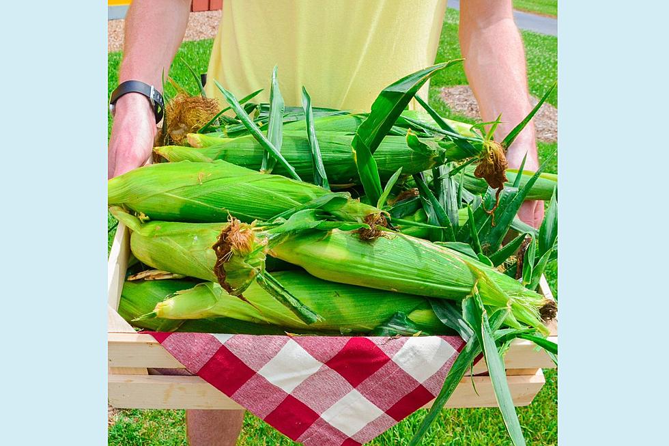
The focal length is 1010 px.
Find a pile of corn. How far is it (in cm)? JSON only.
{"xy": [319, 229], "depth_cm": 101.8}
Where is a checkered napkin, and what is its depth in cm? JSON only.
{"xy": [320, 379], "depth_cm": 101.7}
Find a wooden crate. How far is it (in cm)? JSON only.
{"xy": [209, 397], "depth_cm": 107.2}
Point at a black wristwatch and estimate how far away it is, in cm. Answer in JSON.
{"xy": [140, 90], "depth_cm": 128.1}
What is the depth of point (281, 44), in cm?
136.5
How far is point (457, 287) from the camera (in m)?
1.02
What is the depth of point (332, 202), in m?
1.03
